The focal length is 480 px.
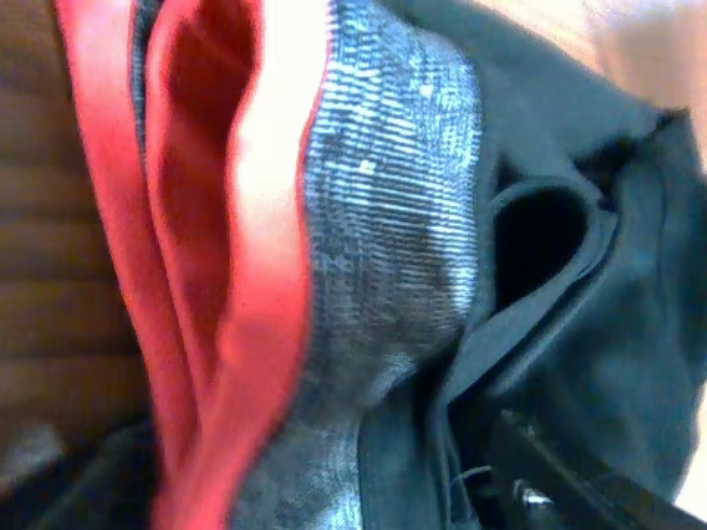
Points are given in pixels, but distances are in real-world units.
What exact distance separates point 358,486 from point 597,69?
0.276m

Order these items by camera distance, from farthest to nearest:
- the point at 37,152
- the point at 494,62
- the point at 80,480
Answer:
1. the point at 494,62
2. the point at 37,152
3. the point at 80,480

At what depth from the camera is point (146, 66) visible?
87 millimetres

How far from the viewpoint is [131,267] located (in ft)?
0.286

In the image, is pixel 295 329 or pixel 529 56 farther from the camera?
pixel 529 56

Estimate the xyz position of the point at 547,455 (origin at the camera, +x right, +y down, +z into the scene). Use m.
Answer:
(0.028, 0.027, 0.070)

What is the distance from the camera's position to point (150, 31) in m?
0.088

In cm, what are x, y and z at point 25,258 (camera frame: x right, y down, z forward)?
(-5.8, -0.1, 8.1)

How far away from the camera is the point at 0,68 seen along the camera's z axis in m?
0.078

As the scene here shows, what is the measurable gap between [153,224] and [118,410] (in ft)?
0.127

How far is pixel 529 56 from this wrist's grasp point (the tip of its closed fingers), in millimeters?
179

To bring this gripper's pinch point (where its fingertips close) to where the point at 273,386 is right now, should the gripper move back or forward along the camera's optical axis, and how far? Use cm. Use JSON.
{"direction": "back", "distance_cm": 1.8}

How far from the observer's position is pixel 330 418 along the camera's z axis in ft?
0.291

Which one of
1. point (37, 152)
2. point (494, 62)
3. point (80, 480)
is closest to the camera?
point (80, 480)

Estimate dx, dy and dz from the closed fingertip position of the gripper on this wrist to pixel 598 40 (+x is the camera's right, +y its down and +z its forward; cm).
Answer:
(14.6, -16.3, 18.5)

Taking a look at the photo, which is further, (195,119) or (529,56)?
(529,56)

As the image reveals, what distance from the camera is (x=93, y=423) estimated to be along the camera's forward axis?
0.294ft

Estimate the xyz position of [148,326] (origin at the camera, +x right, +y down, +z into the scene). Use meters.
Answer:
(-0.038, 0.011, 0.086)

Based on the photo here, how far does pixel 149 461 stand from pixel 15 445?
28 mm

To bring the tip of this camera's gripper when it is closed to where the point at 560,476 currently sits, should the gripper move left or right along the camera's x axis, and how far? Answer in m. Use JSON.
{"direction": "right", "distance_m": 0.034}

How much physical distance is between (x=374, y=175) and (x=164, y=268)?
41 millimetres

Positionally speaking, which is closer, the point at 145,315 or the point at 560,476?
the point at 560,476

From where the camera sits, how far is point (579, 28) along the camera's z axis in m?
0.258

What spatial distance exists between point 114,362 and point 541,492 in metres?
0.078

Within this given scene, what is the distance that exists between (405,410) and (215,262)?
61 millimetres

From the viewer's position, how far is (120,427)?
9.3 centimetres

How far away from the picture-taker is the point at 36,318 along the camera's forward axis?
3.25 inches
